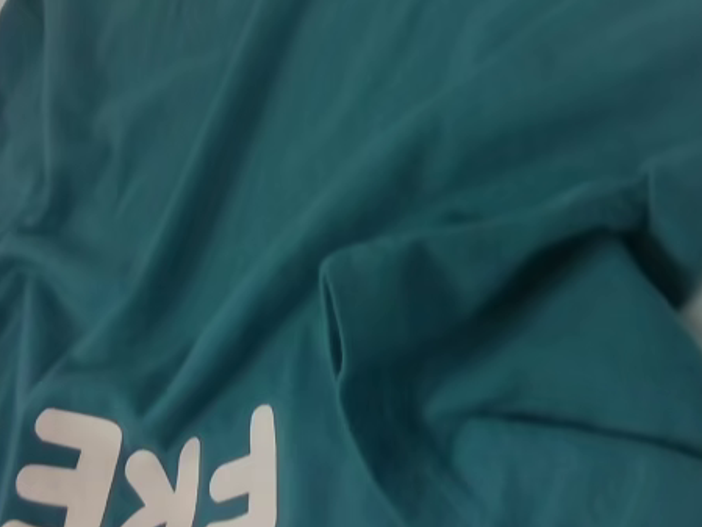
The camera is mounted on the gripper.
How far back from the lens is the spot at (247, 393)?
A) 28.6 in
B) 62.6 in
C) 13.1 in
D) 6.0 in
C
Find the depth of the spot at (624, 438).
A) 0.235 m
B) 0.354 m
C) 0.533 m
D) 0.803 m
A
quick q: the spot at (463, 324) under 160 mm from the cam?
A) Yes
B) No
B
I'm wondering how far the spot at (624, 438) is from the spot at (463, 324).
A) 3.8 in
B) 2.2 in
B
